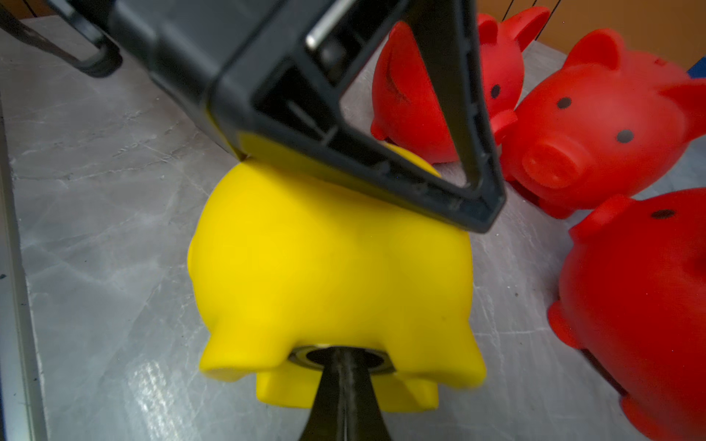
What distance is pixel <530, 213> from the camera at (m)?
0.213 m

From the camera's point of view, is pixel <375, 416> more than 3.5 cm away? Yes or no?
yes

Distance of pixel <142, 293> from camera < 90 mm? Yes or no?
no

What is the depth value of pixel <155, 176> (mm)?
194 mm

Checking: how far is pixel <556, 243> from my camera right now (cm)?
19.8 cm

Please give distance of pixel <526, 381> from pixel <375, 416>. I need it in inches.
5.2 in

